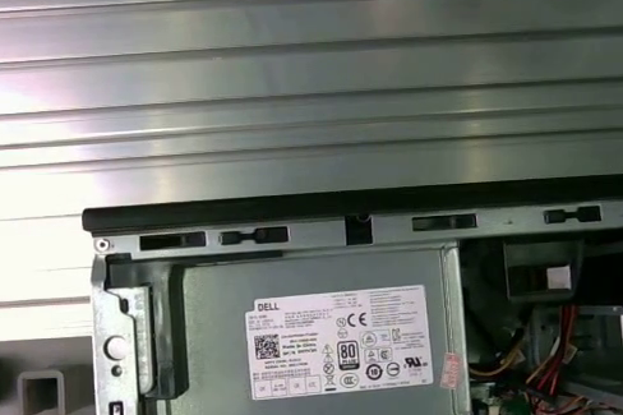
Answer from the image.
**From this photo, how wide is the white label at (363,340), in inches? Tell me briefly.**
Around 1.7 inches, I'd say.

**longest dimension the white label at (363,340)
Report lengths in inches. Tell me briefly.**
Best guess, 3.0 inches.

